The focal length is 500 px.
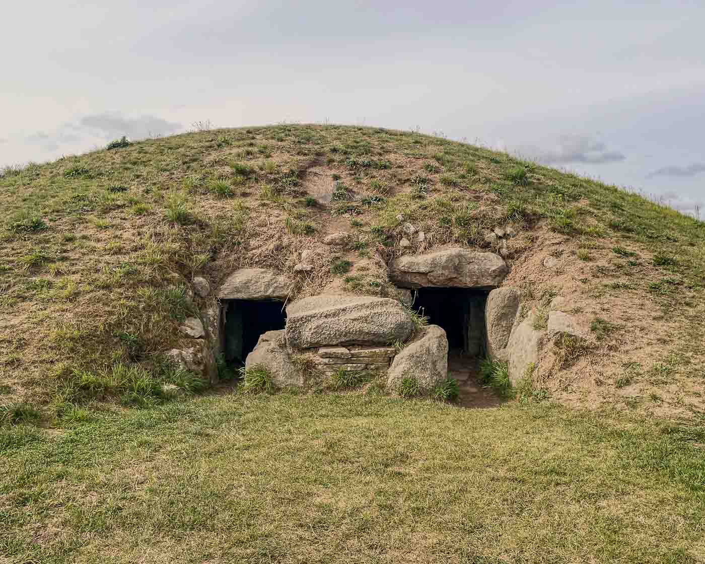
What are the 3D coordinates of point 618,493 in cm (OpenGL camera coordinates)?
(316, -252, -593)

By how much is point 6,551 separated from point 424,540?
4221mm

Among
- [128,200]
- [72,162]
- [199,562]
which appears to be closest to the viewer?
[199,562]

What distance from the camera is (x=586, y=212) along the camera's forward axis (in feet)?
45.3

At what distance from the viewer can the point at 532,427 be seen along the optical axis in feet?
26.0

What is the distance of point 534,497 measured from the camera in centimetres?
587

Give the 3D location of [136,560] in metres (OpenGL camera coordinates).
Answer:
(-2.12, -2.74, -4.90)

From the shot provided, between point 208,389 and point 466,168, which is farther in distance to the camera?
point 466,168

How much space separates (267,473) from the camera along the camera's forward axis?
251 inches

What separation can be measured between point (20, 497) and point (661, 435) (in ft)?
27.8

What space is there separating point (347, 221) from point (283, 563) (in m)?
9.69

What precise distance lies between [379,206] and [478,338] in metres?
4.47

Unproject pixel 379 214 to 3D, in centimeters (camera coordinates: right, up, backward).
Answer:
(73, 183, -1359)

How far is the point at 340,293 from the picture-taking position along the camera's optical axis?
11.1 metres

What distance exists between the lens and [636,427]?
24.6 ft

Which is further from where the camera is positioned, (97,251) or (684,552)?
(97,251)

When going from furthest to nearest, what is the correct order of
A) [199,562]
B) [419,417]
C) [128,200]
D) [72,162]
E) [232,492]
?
[72,162], [128,200], [419,417], [232,492], [199,562]

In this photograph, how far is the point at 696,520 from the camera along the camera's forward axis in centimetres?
540

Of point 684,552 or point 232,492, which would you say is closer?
point 684,552

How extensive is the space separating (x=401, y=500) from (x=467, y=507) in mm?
752

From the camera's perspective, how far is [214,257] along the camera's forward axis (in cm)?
1210

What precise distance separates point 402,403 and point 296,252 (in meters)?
4.85

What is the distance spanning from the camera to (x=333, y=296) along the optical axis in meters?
10.9
